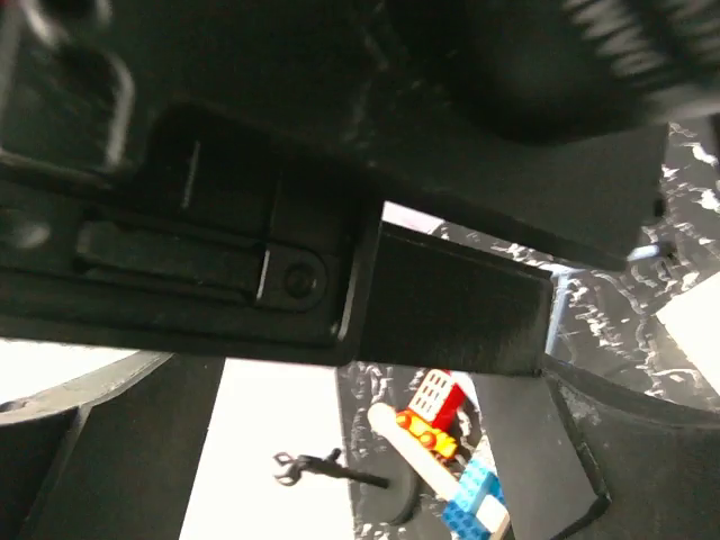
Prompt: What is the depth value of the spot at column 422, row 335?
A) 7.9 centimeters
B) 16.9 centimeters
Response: A

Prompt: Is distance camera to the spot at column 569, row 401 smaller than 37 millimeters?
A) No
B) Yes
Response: A

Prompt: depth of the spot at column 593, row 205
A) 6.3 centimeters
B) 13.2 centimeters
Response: A

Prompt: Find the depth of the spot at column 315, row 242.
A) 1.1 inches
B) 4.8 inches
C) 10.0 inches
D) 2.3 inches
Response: D

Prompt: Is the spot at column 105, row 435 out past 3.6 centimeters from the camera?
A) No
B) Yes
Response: B

